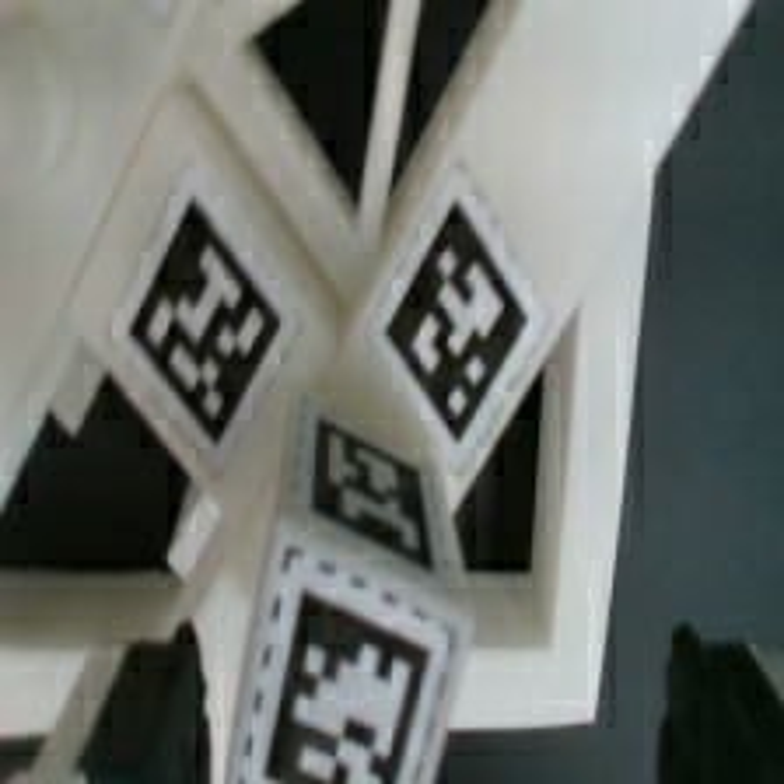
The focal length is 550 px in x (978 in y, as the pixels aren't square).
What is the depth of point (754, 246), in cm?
21.1
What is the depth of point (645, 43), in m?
0.10
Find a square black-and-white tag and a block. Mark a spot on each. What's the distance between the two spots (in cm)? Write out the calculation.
Square black-and-white tag: at (201, 320), depth ≈ 10.0 cm
Block: at (358, 642), depth ≈ 8.0 cm
Gap across the image ≈ 4.0 cm
Depth gap = 10.0 - 8.0 = 2.0 cm
Total distance = √(gap across the image² + depth gap²) = √(4.0² + 2.0²) = 4.5 cm
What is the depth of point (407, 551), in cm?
8.3
